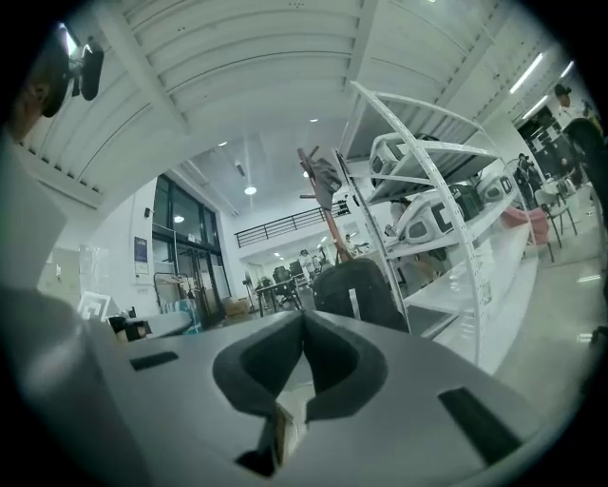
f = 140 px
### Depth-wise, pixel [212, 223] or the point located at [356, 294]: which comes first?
the point located at [356, 294]

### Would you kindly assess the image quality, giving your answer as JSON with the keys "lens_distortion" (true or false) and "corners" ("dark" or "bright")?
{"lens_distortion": true, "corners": "dark"}

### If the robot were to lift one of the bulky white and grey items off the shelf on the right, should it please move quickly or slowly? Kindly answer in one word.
Slowly

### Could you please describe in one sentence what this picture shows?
A fisheye view past a gripper's pale body and dark jaws shows a bright, high-ceilinged indoor workspace with a white shelving unit holding equipment, tall windows, furniture and a few people in the background.

